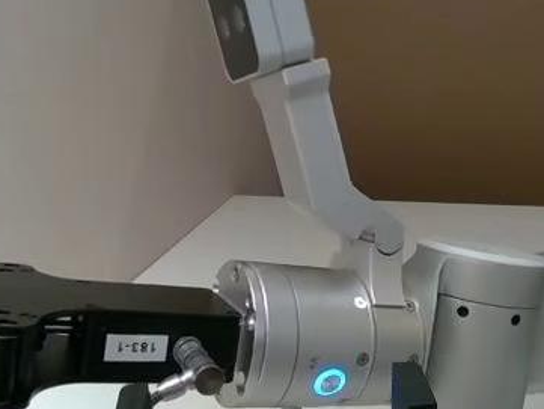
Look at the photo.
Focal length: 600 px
Looking at the surface at (487,296) and the surface at (128,68), what sits nearer the lens is the surface at (487,296).
The surface at (454,319) is at a depth of 9.9 in.
Between the surface at (473,248) and the surface at (155,267), the more distant from the lens is the surface at (155,267).
The scene depth at the surface at (128,171) is 25.3 in.
From the surface at (155,267) to the surface at (487,296) it is 19.2 in.
